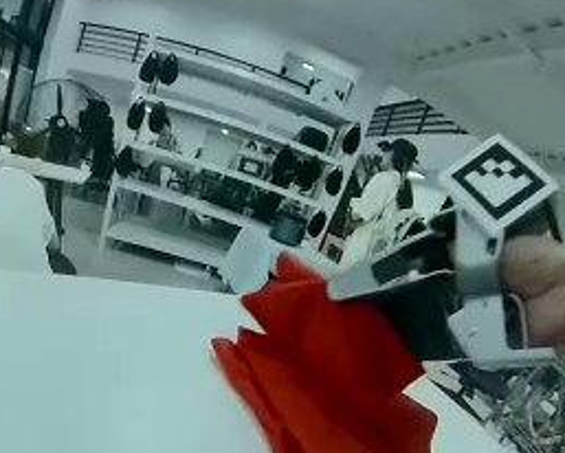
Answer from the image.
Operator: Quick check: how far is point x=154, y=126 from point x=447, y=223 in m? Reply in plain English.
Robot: Around 2.92 meters, point to point.
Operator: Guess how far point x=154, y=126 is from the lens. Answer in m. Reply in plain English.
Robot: Roughly 2.80 meters from the viewpoint.
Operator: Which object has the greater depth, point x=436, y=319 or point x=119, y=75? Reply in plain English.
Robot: Point x=119, y=75 is the more distant one.
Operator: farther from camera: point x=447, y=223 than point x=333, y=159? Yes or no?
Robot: No.
